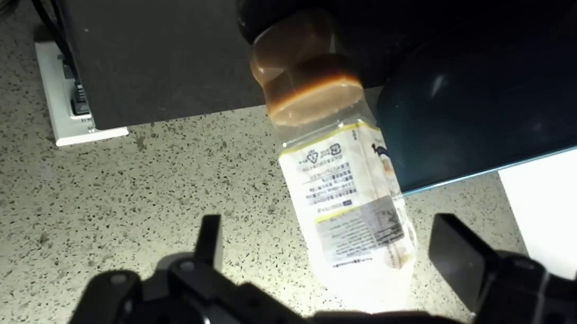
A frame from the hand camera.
the bottle label_width (cm) = 5.9
depth at the bottle label (cm) = 22.1
